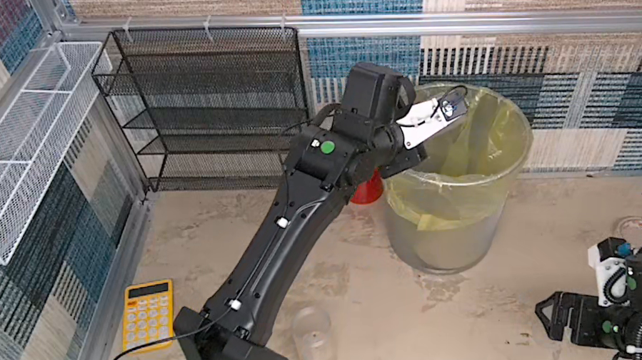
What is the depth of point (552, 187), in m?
1.219
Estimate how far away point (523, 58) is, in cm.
104.9
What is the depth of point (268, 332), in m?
0.556
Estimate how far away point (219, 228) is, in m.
1.153
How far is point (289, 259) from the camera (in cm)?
55.4
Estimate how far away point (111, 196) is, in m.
1.162
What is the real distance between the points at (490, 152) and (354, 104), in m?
0.479
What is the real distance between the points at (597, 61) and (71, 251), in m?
1.062
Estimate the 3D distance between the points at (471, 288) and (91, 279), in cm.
74.9
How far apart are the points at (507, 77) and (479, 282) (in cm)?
41.4
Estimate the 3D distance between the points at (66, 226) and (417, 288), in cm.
65.9
